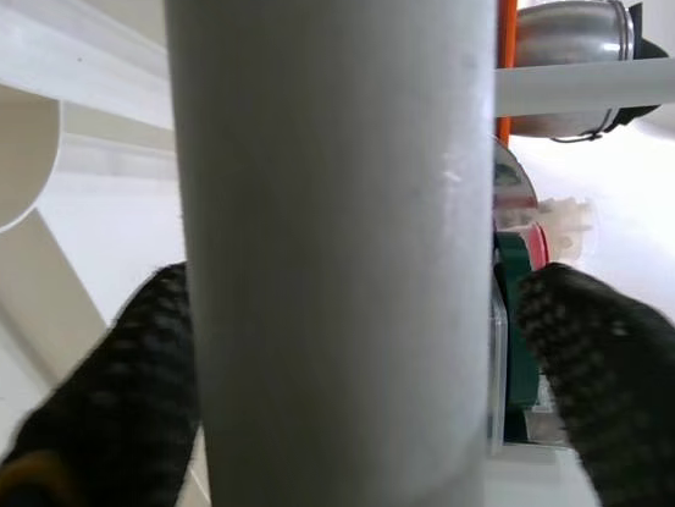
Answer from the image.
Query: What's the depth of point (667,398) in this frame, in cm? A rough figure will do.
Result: Roughly 6 centimeters.
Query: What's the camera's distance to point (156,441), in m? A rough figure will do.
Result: Somewhere near 0.06 meters.
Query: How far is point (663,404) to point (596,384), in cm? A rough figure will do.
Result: I get 1 centimeter.
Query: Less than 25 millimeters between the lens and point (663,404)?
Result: no
